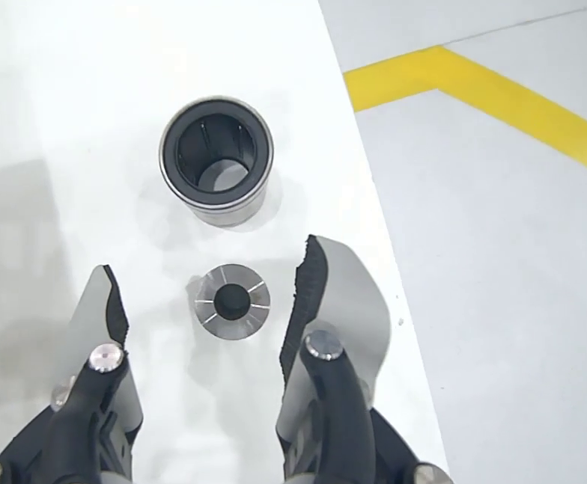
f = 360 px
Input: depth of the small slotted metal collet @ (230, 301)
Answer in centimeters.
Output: Depth: 17.1 cm.
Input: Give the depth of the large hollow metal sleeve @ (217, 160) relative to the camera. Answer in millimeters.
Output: I'd estimate 212 mm.
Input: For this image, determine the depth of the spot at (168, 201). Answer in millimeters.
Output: It's roughly 217 mm from the lens.
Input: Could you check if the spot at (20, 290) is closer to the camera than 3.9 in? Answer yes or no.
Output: No.
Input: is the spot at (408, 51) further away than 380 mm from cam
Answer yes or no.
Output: Yes.
